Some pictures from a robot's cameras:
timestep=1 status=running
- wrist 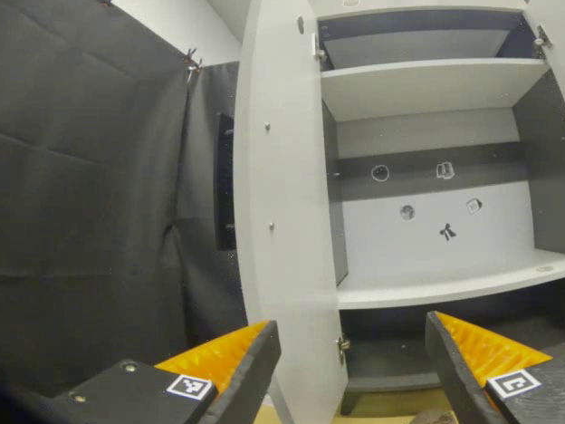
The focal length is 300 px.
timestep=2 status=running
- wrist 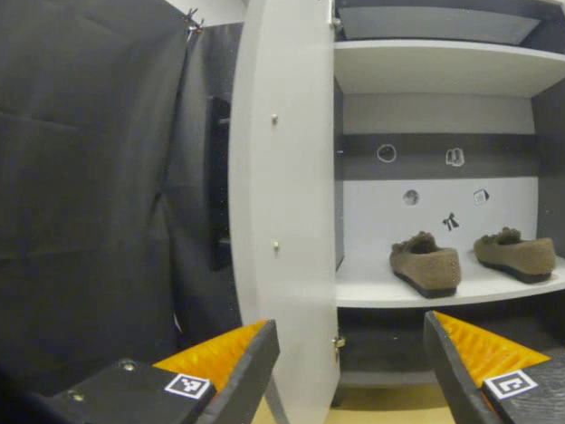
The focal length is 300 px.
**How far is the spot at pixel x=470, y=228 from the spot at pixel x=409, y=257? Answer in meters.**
around 0.298 meters

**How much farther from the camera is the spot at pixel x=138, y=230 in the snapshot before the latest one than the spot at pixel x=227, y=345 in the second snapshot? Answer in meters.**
0.851 meters

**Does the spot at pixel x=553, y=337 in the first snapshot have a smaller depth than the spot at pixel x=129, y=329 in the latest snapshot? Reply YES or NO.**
YES

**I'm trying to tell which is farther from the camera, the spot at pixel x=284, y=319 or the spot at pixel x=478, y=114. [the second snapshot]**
the spot at pixel x=478, y=114

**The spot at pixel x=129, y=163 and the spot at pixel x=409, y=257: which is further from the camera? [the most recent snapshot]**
the spot at pixel x=129, y=163

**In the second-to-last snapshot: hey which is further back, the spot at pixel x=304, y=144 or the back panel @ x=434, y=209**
the back panel @ x=434, y=209

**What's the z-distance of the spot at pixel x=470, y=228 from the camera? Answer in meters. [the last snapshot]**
around 0.621 meters

